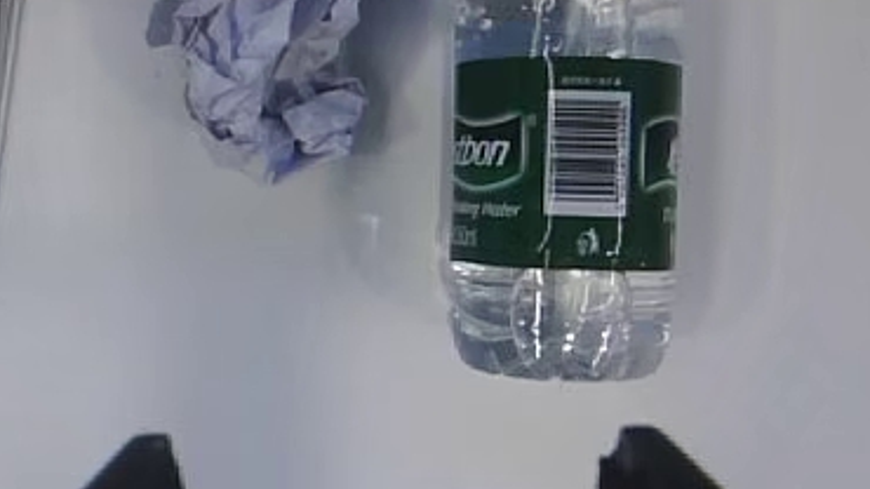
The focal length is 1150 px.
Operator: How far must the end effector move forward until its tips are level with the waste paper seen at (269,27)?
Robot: 18.4 cm
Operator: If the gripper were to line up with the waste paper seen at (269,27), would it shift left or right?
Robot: Left
